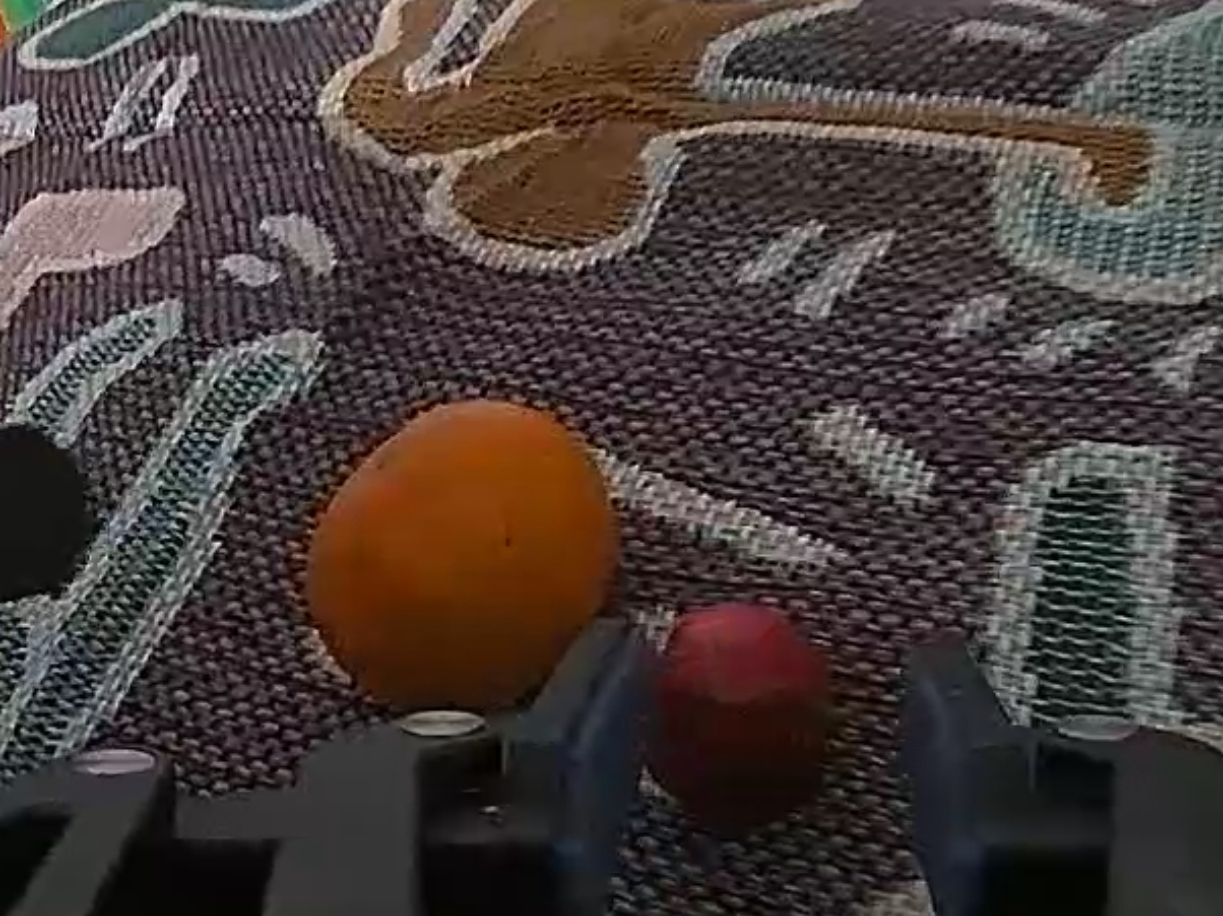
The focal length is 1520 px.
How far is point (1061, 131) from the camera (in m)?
0.266
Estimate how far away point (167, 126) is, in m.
0.353
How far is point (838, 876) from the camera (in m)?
0.168
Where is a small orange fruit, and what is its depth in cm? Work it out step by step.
Position in the image: (464, 553)
Opposite edges: (356, 686), (567, 428)
Size in the image = sqrt((567 - 356)^2 + (686 - 428)^2) = 333 px
Physical size ≈ 4.4 cm
Depth = focal length * physical size / size in the image = 1520 * 4.4 / 333 = 20.1 cm
